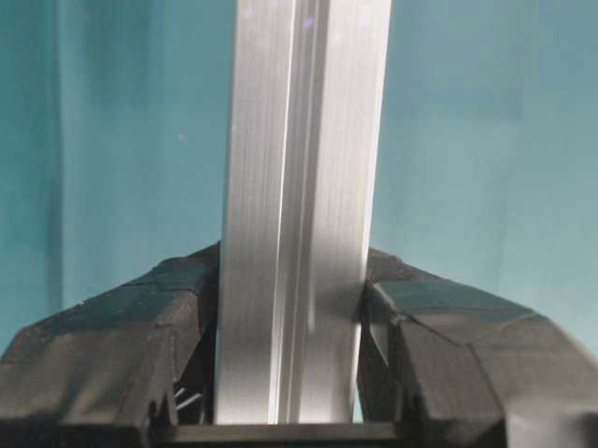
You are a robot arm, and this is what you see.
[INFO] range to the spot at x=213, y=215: 46.7cm.
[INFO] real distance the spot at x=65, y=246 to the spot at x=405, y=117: 27.8cm.
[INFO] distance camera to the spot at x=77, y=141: 44.5cm.
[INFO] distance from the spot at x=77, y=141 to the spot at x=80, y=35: 7.8cm.
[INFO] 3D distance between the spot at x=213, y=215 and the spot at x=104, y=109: 11.4cm.
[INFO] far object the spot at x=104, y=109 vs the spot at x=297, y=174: The spot at x=104, y=109.
